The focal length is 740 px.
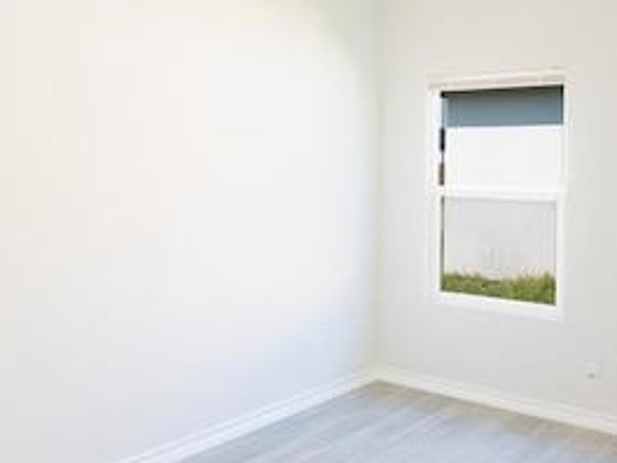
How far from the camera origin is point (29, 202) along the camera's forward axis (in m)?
2.88

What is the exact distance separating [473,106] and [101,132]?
2553mm

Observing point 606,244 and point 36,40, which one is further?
point 606,244

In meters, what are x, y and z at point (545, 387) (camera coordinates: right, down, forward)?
(1.33, 0.87, 4.50)

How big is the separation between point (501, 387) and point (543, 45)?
2.01 m

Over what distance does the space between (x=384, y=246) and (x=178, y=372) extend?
192 cm

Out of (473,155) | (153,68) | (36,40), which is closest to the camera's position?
(36,40)

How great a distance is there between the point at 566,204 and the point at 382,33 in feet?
5.24

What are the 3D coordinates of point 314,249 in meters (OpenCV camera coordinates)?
(0.02, 0.09, 4.49)

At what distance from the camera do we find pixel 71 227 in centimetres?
306

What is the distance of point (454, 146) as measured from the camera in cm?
487

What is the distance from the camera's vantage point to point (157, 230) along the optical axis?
3.45m

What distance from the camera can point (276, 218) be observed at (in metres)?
4.18

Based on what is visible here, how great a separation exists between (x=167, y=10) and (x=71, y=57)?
2.03 ft

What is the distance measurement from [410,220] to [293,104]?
1.21 meters

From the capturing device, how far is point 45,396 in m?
3.02

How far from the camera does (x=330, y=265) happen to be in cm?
464

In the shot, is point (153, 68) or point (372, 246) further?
point (372, 246)

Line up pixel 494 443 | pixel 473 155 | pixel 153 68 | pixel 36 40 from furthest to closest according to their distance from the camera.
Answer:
pixel 473 155 > pixel 494 443 > pixel 153 68 > pixel 36 40

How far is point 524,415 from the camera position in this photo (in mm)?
4506

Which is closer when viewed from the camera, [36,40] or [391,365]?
[36,40]

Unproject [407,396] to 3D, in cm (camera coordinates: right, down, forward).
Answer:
(59, 100, 477)

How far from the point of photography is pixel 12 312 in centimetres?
287
